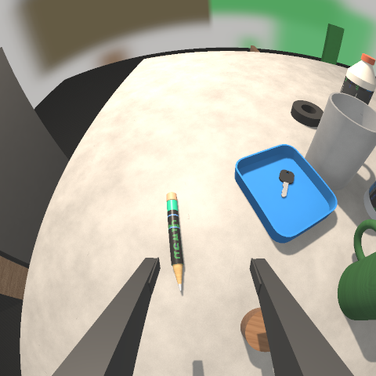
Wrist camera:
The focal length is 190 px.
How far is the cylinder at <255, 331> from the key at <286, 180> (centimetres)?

18.2

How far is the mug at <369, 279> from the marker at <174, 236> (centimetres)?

19.8

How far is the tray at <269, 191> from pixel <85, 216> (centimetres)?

25.2

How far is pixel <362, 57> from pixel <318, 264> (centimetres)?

37.9

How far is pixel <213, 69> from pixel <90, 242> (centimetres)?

52.0

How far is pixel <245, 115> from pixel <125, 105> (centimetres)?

27.4

